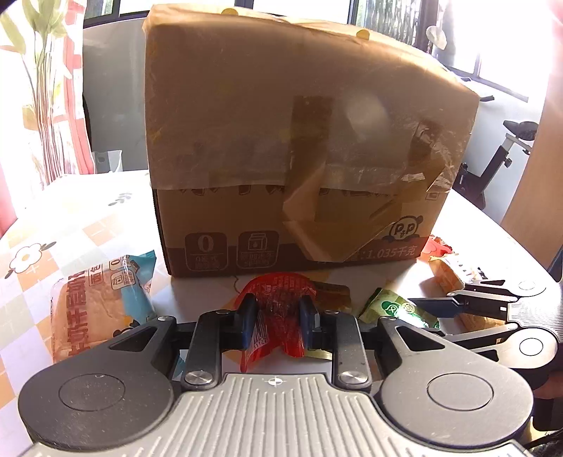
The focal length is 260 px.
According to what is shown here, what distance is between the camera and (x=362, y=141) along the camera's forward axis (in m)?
0.18

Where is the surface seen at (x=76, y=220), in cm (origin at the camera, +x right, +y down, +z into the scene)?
(-27.2, -2.5, 28.4)

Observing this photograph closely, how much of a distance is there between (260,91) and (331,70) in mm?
49

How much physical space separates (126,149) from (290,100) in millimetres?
1383

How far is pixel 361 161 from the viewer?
7.60 inches

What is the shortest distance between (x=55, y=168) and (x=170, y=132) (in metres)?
0.52

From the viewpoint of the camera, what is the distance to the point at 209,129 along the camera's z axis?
158mm

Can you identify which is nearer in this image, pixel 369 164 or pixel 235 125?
pixel 235 125

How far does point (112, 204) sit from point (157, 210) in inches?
7.88

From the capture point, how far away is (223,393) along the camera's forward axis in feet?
0.18

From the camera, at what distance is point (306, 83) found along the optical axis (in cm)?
14.9

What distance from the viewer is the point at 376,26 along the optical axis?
132.8cm

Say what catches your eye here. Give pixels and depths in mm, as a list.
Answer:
- table (105, 218): 296 mm
- box (299, 141): 175 mm
- red packet (277, 299): 147 mm

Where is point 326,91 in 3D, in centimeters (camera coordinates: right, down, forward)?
(3.4, -9.9, 15.4)

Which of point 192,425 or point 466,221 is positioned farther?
point 466,221

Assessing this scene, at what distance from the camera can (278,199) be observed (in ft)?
0.66

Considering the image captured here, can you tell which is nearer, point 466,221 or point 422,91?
point 422,91

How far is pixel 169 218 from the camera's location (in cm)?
19.3
